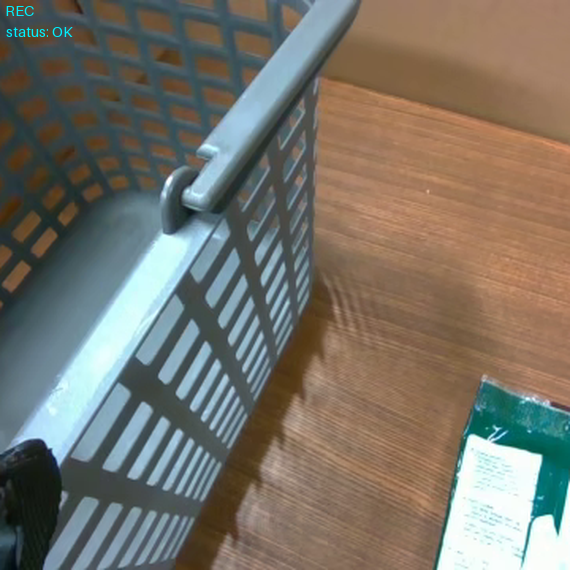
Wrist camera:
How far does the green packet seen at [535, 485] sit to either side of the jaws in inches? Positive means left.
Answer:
-5.6
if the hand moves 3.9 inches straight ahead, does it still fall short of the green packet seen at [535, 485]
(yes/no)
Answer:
yes
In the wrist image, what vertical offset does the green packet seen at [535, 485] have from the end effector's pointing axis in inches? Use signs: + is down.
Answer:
+8.1
